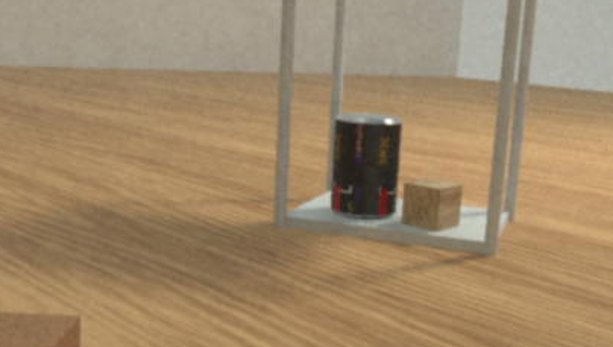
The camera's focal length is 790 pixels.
(1) In this photo, does pixel (245, 117) lie less than 300 centimetres from the point the shot was taken from?
Solution: Yes
(2) In this photo, does the can located at (366, 165) lie less than 42 centimetres from the point the shot was taken from?
Solution: No
(3) In this photo, does the block located at (431, 205) lie less than 100 centimetres from the point the shot was taken from?
Solution: Yes
(4) In this photo, does pixel (15, 99) lie less than 100 centimetres from the point the shot was taken from?
Solution: No
(5) In this photo, does pixel (61, 275) lie less than 44 centimetres from the point the shot was taken from?
Solution: No
(6) In this photo, does pixel (521, 190) lie less than 300 centimetres from the point the shot was taken from?
Solution: Yes
(7) Depth to pixel (434, 258), please. Round it. Don't use digits.
Solution: Seventy-six centimetres
